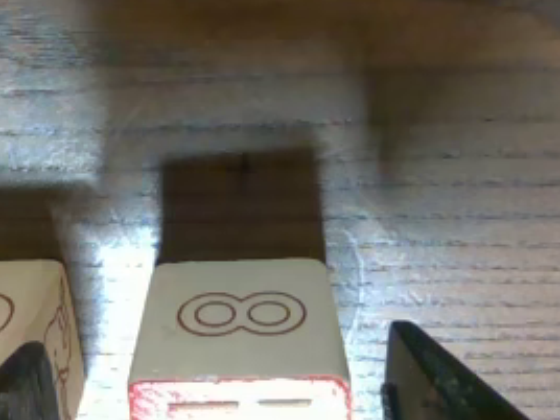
Let me know the depth of the spot at pixel [441, 398]. I need it in m. A rough figure will do. 0.08
Estimate the camera's range to the spot at pixel [274, 414]. I need it in m. A rough figure will do. 0.09
Give me the range from the camera to the spot at pixel [512, 178]. I need it in m. A rough figure will do. 0.11
Which is the more distant of the spot at pixel [243, 247] and the spot at pixel [281, 383]? spot at pixel [243, 247]
